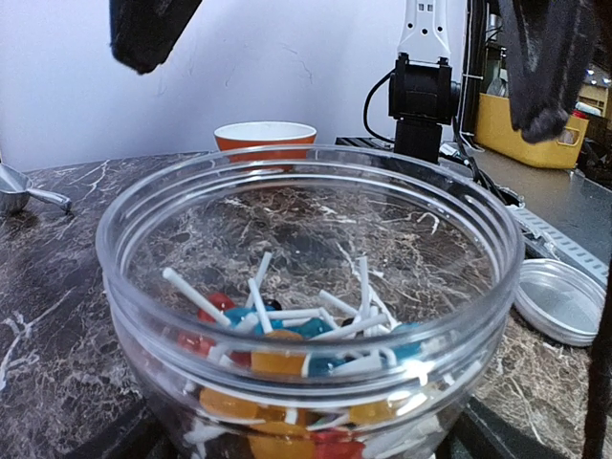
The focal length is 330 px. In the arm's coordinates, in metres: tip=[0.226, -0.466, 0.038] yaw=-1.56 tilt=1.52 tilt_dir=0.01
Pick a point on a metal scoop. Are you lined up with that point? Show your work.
Metal scoop: at (15, 185)
Where the gripper would land, going straight down: (302, 447)
Error right in the picture ≈ -0.323 m
Error up in the picture ≈ 0.207 m
Picture right, in the arm's axes = (cos(yaw), sin(yaw)) = (cos(-1.56), sin(-1.56)) = (0.011, -1.000)
Picture up, in the arm's axes = (-sin(yaw), cos(yaw)) = (1.000, 0.011)
Move = error right × picture right + error up × picture up = -0.323 × (0.011, -1.000) + 0.207 × (1.000, 0.011) = (0.203, 0.325) m
Target = tip + move = (0.226, -0.466) + (0.203, 0.325) = (0.429, -0.141) m
Length of the move = √(0.203² + 0.325²) = 0.383 m
Lined up (within 0.02 m)? 0.383 ≥ 0.02, so no
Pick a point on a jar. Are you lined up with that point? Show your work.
Jar: at (415, 255)
Where the gripper would land, going straight down: (302, 447)
Error right in the picture ≈ 0.085 m
Error up in the picture ≈ 0.140 m
Picture right, in the arm's axes = (cos(yaw), sin(yaw)) = (cos(-1.56), sin(-1.56)) = (0.011, -1.000)
Picture up, in the arm's axes = (-sin(yaw), cos(yaw)) = (1.000, 0.011)
Move = error right × picture right + error up × picture up = 0.085 × (0.011, -1.000) + 0.140 × (1.000, 0.011) = (0.141, -0.083) m
Target = tip + move = (0.226, -0.466) + (0.141, -0.083) = (0.367, -0.549) m
Length of the move = √(0.141² + (-0.083)²) = 0.164 m
Lined up (within 0.02 m)? 0.164 ≥ 0.02, so no
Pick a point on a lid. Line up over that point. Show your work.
Lid: at (559, 300)
Where the gripper would land, going straight down: (302, 447)
Error right in the picture ≈ 0.182 m
Error up in the picture ≈ 0.077 m
Picture right, in the arm's axes = (cos(yaw), sin(yaw)) = (cos(-1.56), sin(-1.56)) = (0.011, -1.000)
Picture up, in the arm's axes = (-sin(yaw), cos(yaw)) = (1.000, 0.011)
Move = error right × picture right + error up × picture up = 0.182 × (0.011, -1.000) + 0.077 × (1.000, 0.011) = (0.079, -0.181) m
Target = tip + move = (0.226, -0.466) + (0.079, -0.181) = (0.305, -0.647) m
Length of the move = √(0.079² + (-0.181)²) = 0.197 m
Already lined up (within 0.02 m)? 0.197 ≥ 0.02, so no
